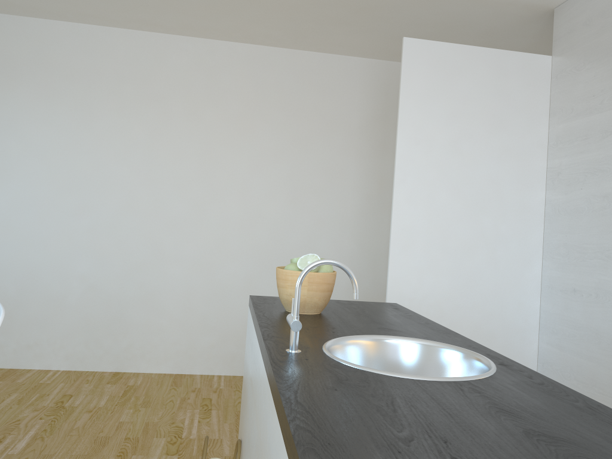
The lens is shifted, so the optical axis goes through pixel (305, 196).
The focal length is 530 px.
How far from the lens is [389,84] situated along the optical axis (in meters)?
4.54

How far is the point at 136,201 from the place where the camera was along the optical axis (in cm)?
419

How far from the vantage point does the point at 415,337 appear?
1478mm

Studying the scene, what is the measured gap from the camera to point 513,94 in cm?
323

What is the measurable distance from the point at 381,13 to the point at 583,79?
4.40 ft

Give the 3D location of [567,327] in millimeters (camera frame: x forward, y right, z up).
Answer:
(2935, 1451, -731)

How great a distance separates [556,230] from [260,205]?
2213mm

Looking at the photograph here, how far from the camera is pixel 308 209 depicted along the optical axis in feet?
14.4

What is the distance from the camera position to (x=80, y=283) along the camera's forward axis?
13.4ft

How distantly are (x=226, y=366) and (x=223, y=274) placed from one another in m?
0.73

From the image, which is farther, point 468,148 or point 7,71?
point 7,71

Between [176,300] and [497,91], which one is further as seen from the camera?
[176,300]

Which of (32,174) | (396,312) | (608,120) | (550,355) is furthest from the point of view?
(32,174)

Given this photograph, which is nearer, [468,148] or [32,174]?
[468,148]

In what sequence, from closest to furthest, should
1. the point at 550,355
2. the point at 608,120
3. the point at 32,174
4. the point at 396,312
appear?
the point at 396,312, the point at 608,120, the point at 550,355, the point at 32,174

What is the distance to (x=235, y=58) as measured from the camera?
14.3 ft

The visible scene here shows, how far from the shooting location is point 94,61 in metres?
4.19

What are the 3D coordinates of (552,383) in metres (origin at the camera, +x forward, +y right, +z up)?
(1.09, 0.51, -0.39)

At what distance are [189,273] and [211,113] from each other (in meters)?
1.31

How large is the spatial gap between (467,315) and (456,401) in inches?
91.6

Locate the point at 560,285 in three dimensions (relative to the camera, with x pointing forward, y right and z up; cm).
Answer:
(302, 146, -51)

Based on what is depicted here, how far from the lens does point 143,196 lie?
4.20m

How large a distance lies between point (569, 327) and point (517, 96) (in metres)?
1.38
